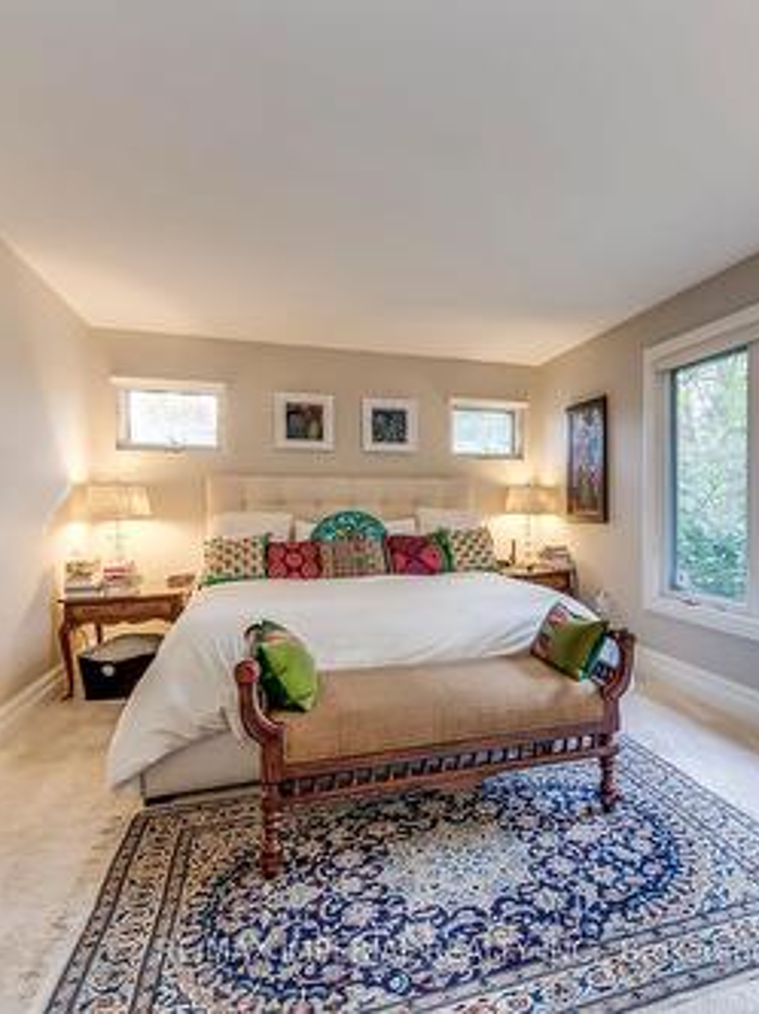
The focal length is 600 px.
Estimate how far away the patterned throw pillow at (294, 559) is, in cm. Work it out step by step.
Edges: (266, 560), (321, 560)
Physical span ~ 35.9 cm
Span in pixels = 321 - 266 = 55 px
Distance from the camera = focal length * physical span / span in pixels = 600 * 35.9 / 55 = 391.6 cm
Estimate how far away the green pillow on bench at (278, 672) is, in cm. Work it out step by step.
Edges: (270, 621), (296, 712)
Physical span ~ 33.3 cm
Span in pixels = sqrt((296 - 270)**2 + (712 - 621)**2) = 95 px
Distance from the camera = focal length * physical span / span in pixels = 600 * 33.3 / 95 = 210.3 cm
